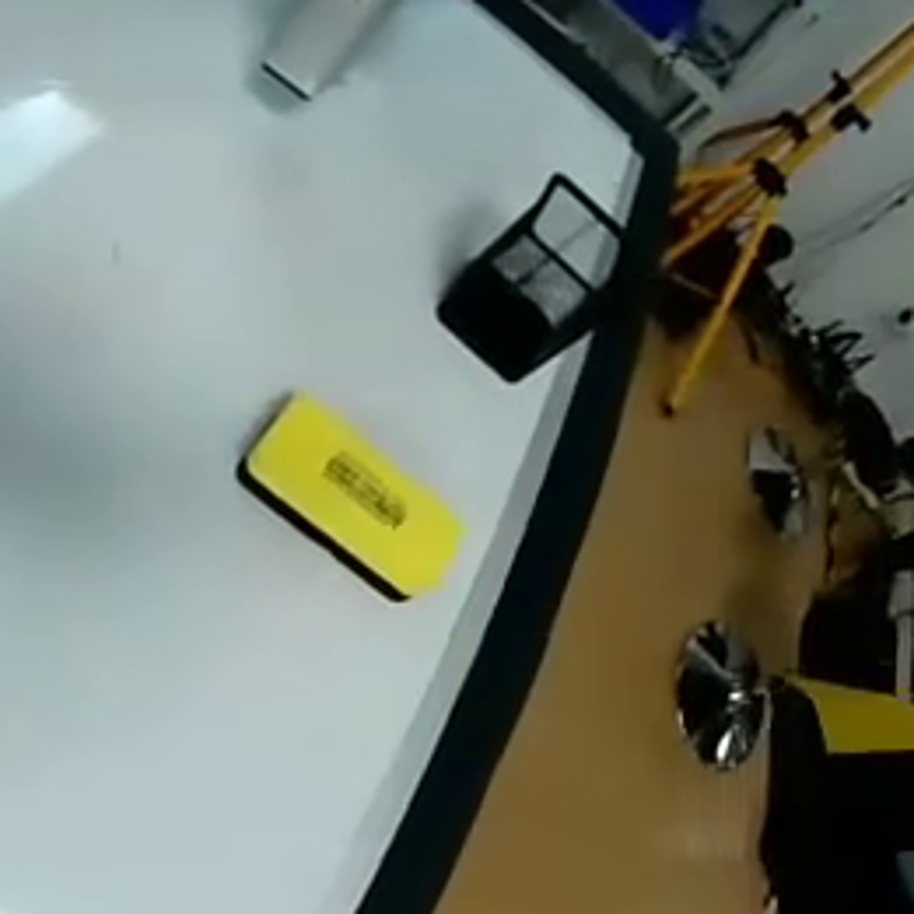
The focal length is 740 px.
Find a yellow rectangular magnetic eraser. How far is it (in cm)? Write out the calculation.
Location: (309, 464)
Opposite edges: (267, 431), (445, 573)
Size in the image = √((445 - 267)² + (573 - 431)²) = 228 px
Actual size ≈ 11.0 cm
Distance from the camera = focal length · actual size / size in the image = 740 · 11.0 / 228 = 35.7 cm
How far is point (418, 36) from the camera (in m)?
0.622
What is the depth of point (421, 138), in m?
0.546
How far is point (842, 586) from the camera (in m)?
1.414
